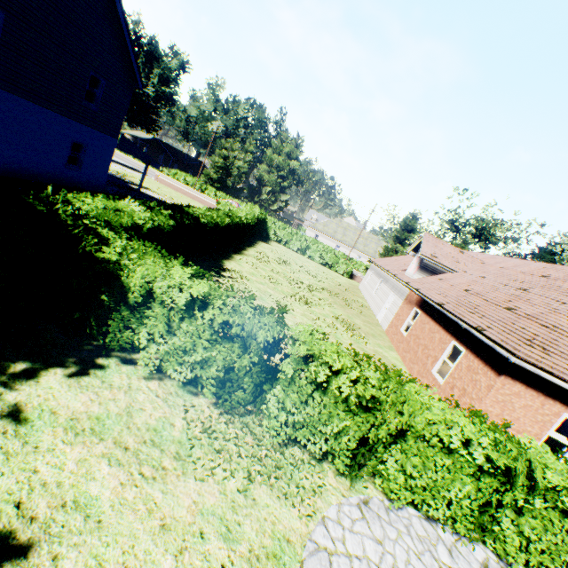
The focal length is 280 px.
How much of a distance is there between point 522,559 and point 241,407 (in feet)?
20.3

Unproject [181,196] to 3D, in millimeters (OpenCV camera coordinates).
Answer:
(-12937, -11033, 35844)

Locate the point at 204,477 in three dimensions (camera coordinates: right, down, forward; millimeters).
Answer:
(-1229, 3001, 4395)

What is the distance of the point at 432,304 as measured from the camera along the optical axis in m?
13.5

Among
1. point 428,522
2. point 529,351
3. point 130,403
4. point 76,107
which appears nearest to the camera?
point 130,403

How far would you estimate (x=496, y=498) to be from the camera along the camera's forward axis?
5.51 metres

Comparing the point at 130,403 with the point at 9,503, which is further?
the point at 130,403

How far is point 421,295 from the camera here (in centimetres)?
1584

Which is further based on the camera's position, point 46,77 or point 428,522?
point 46,77

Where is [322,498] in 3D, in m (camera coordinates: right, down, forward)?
(0.69, 3.84, 5.09)

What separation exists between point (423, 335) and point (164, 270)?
12618mm

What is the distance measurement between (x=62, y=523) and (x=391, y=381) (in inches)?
223

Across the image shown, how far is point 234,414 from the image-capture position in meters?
5.92

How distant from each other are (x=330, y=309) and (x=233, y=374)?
13.0m

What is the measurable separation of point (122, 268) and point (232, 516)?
15.3 ft

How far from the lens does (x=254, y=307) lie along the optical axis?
6.33 meters

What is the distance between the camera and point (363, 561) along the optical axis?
4.39 m

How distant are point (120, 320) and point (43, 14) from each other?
14.7m

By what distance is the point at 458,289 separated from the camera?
48.5 feet

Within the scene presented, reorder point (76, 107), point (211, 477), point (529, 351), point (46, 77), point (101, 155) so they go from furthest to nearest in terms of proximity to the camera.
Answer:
1. point (101, 155)
2. point (76, 107)
3. point (46, 77)
4. point (529, 351)
5. point (211, 477)

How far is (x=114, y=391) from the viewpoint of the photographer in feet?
16.9

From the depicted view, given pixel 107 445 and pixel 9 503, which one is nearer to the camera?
pixel 9 503

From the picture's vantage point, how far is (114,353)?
6.02 meters
